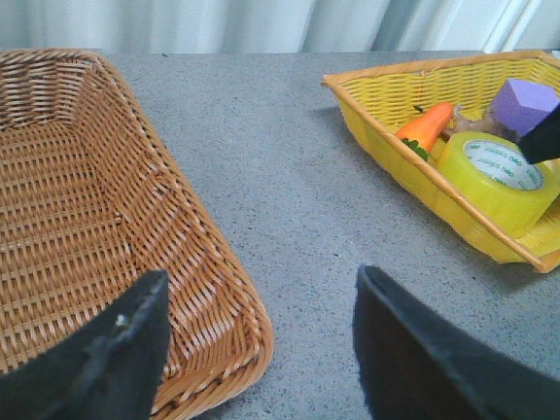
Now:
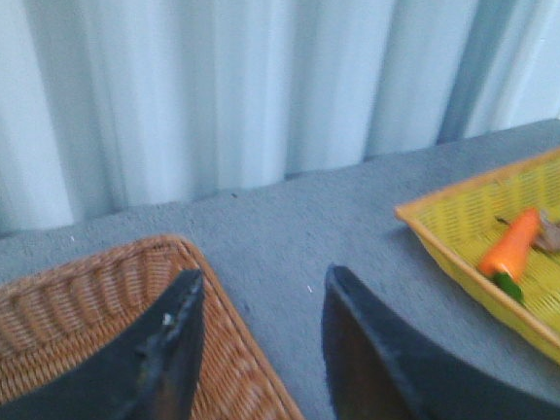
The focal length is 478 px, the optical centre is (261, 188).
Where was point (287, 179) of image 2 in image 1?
[222, 53]
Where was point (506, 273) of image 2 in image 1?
[417, 142]
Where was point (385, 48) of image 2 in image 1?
out of view
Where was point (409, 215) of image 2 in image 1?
[336, 83]
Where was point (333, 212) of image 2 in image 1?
[264, 86]
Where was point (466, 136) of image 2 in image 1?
[398, 49]
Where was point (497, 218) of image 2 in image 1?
[415, 106]
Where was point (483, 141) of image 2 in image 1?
[413, 55]
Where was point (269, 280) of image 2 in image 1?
[191, 128]
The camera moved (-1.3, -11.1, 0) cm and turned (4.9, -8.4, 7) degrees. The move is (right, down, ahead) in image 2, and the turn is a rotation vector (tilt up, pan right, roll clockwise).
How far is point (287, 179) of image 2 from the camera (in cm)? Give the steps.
In image 1: (222, 53)
Lens distortion: small
Without the rotation = (222, 53) rotated by (-4.9, 8.4, -7) degrees = (279, 98)
Parallax in y = 98 - 179 = -81 px
Pixels from centre = 98 - 188 = -90 px
Depth = (focal length * move down - pixels from centre * move ahead) / parallax = (478 * (-11.1) - (-90) * 0) / (-81) = (-5305.8 - 0) / (-81) = -5305.8 / (-81) = 65.5 cm
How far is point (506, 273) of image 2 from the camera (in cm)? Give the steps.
In image 1: (417, 142)
Lens distortion: small
Without the rotation = (417, 142) rotated by (-4.9, 8.4, -7) degrees = (493, 157)
Parallax in y = 157 - 273 = -116 px
Pixels from centre = 157 - 188 = -31 px
Depth = (focal length * move down - pixels from centre * move ahead) / parallax = (478 * (-11.1) - (-31) * 0) / (-116) = (-5305.8 - 0) / (-116) = -5305.8 / (-116) = 45.7 cm
